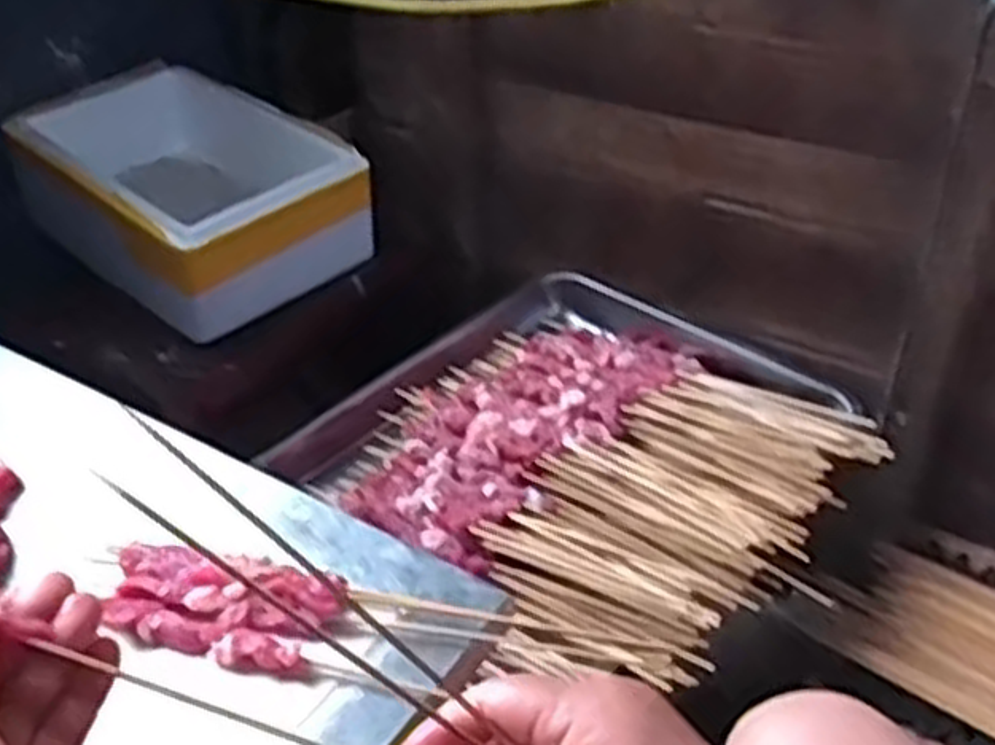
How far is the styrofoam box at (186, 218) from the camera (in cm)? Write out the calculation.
Endpoints: (15, 181), (371, 181)
True size ≈ 36.9 cm
Size in the image = 371 - 15 = 356 px
Focal length ≈ 1120 px
Depth = focal length · true size / size in the image = 1120 · 36.9 / 356 = 116.1 cm
